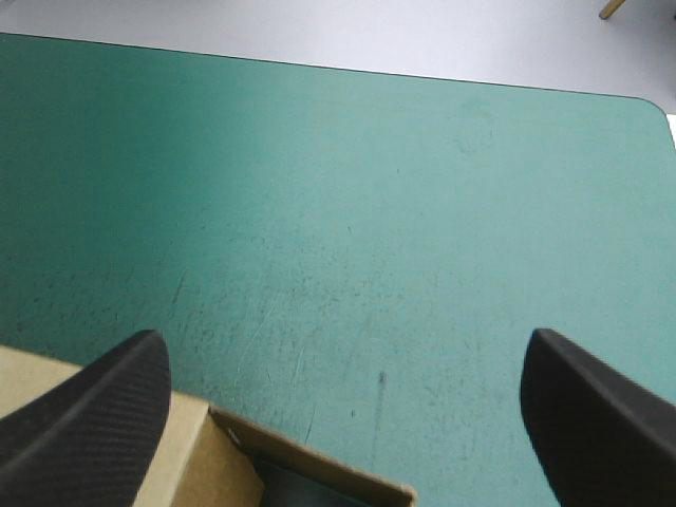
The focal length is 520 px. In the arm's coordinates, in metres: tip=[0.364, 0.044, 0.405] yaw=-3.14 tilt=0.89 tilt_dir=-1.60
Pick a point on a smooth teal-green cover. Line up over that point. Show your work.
Smooth teal-green cover: at (345, 245)
Going straight down, the gripper lands at: (318, 481)
Gap right in the image ≈ 0.020 m
Gap up in the image ≈ 0.209 m
Image right, in the arm's axes = (cos(yaw), sin(yaw)) = (cos(-3.14), sin(-3.14)) = (-1.000, -0.002)
Image up, in the arm's axes = (-sin(yaw), cos(yaw)) = (0.002, -1.000)
Move = gap right * image right + gap up * image up = 0.020 * (-1.000, -0.002) + 0.209 * (0.002, -1.000) = (-0.020, -0.209) m
New position = tip + move = (0.364, 0.044) + (-0.020, -0.209) = (0.344, -0.165) m
Length of the move = sqrt((-0.020)^2 + (-0.209)^2) = 0.210 m
Lined up to begin with (within 0.02 m)? 0.210 >= 0.02, so no
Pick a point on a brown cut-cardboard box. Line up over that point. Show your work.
Brown cut-cardboard box: at (209, 446)
Going straight down, the gripper lands at: (318, 481)
Gap right in the image ≈ -0.057 m
Gap up in the image ≈ 0.004 m
Image right, in the arm's axes = (cos(yaw), sin(yaw)) = (cos(-3.14), sin(-3.14)) = (-1.000, -0.002)
Image up, in the arm's axes = (-sin(yaw), cos(yaw)) = (0.002, -1.000)
Move = gap right * image right + gap up * image up = -0.057 * (-1.000, -0.002) + 0.004 * (0.002, -1.000) = (0.057, -0.004) m
New position = tip + move = (0.364, 0.044) + (0.057, -0.004) = (0.421, 0.040) m
Length of the move = sqrt(0.057^2 + (-0.004)^2) = 0.057 m
Lined up to begin with (within 0.02 m)? 0.057 >= 0.02, so no
